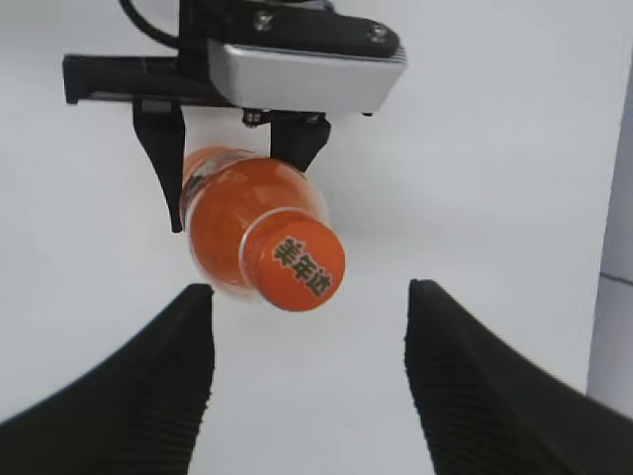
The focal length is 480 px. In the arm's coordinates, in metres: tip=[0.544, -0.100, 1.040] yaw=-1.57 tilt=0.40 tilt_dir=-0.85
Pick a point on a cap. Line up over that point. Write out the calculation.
Cap: at (295, 259)
Spot straight below the gripper: (283, 287)
Offset right in the picture ~ 0.004 m
Offset up in the picture ~ 0.008 m
Picture right, in the arm's axes = (cos(yaw), sin(yaw)) = (cos(-1.57), sin(-1.57)) = (0.001, -1.000)
Picture up, in the arm's axes = (-sin(yaw), cos(yaw)) = (1.000, 0.001)
Move = offset right * picture right + offset up * picture up = 0.004 * (0.001, -1.000) + 0.008 * (1.000, 0.001) = (0.008, -0.004) m
Target = tip + move = (0.544, -0.100) + (0.008, -0.004) = (0.552, -0.104) m
Length of the move = sqrt(0.008**2 + (-0.004)**2) = 0.009 m
Lined up already (within 0.02 m)? 0.009 < 0.02, so yes
